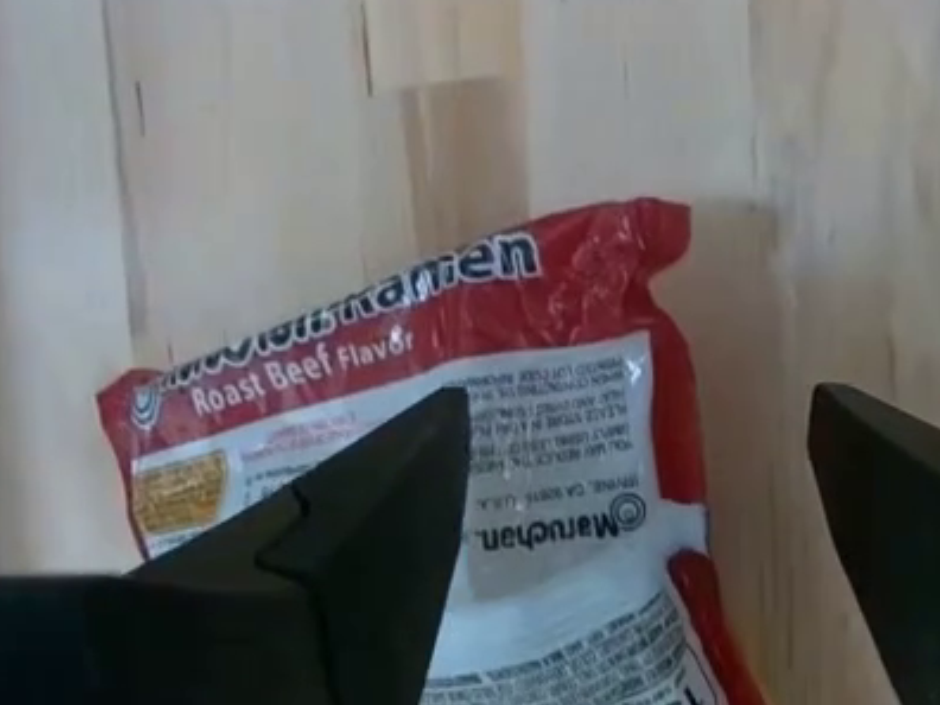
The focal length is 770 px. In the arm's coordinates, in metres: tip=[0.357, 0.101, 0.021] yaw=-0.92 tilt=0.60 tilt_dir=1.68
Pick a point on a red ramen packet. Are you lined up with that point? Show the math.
Red ramen packet: at (559, 459)
Where the gripper would land if it went straight down: (658, 419)
Offset right in the picture ≈ -0.013 m
Offset up in the picture ≈ -0.006 m
Picture right, in the arm's axes = (cos(yaw), sin(yaw)) = (cos(-0.92), sin(-0.92)) = (0.606, -0.796)
Picture up, in the arm's axes = (-sin(yaw), cos(yaw)) = (0.796, 0.606)
Move = offset right * picture right + offset up * picture up = -0.013 * (0.606, -0.796) + (-0.006) * (0.796, 0.606) = (-0.013, 0.007) m
Goal = tip + move = (0.357, 0.101) + (-0.013, 0.007) = (0.344, 0.108) m
Distance to move = sqrt((-0.013)^2 + 0.007^2) = 0.015 m
Lined up (within 0.02 m)? 0.015 < 0.02, so yes
